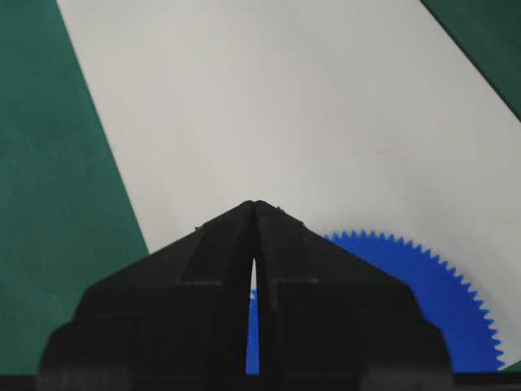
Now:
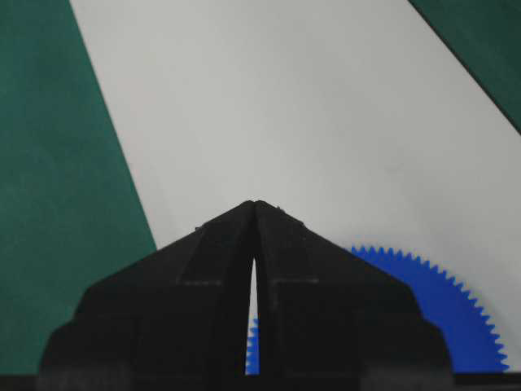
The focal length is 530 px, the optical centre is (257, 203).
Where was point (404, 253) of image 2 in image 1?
[396, 238]
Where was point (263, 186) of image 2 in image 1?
[251, 171]
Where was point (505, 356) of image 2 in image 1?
[499, 342]
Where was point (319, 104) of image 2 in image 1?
[308, 87]
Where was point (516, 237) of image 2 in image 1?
[510, 220]
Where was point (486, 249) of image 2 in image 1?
[479, 233]
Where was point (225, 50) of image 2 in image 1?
[211, 32]
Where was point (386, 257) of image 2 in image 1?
[377, 242]
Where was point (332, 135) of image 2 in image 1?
[322, 118]
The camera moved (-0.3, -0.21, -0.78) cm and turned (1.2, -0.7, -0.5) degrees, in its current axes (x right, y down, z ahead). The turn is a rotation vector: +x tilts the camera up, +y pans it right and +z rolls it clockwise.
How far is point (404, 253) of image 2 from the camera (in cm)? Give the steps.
Same point in image 1: (396, 238)
Lens distortion: small
Without the rotation = (396, 238) rotated by (-1.2, 0.7, 0.5) degrees = (403, 251)
Shift in y = 251 - 253 = -2 px, too small to triangulate
Depth by eye: about 28.3 cm
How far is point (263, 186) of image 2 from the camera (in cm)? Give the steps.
Same point in image 1: (251, 171)
Lens distortion: small
Without the rotation = (251, 171) rotated by (-1.2, 0.7, 0.5) degrees = (258, 182)
Shift in x = 258 - 263 = -5 px, too small to triangulate
Depth by eye: about 31.3 cm
